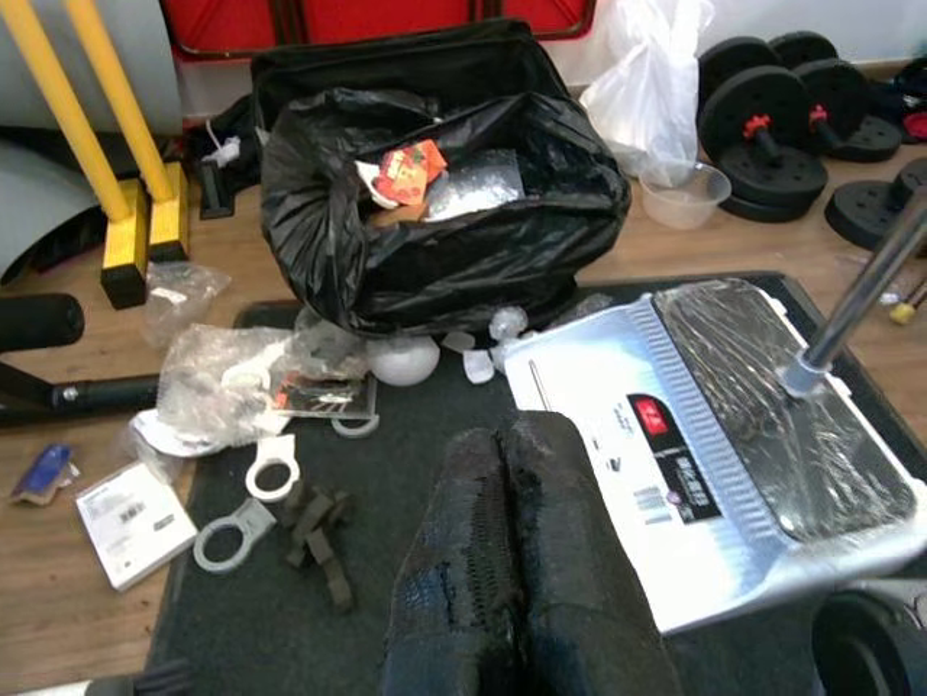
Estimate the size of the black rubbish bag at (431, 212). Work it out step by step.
Real span ~ 47.2 cm
Edges: (263, 209), (623, 217)
Apparent span = sqrt((623 - 263)**2 + (217 - 209)**2) = 360 px
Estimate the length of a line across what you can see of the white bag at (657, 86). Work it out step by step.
Real span ~ 19.9 cm
Edges: (595, 79), (697, 91)
Apparent span = sqrt((697 - 595)**2 + (91 - 79)**2) = 103 px
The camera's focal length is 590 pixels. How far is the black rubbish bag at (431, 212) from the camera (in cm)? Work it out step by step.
Distance from the camera = focal length * real span / apparent span = 590 * 47.2 / 360 = 77.4 cm
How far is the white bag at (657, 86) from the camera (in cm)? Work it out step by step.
Distance from the camera = focal length * real span / apparent span = 590 * 19.9 / 103 = 114.0 cm
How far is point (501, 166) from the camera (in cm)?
93.3
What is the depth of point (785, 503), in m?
0.402
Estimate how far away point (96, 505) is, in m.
0.681
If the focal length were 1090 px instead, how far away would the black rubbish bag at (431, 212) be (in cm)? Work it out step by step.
Distance from the camera = focal length * real span / apparent span = 1090 * 47.2 / 360 = 142.9 cm
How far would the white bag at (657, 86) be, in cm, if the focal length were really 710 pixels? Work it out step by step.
Distance from the camera = focal length * real span / apparent span = 710 * 19.9 / 103 = 137.2 cm
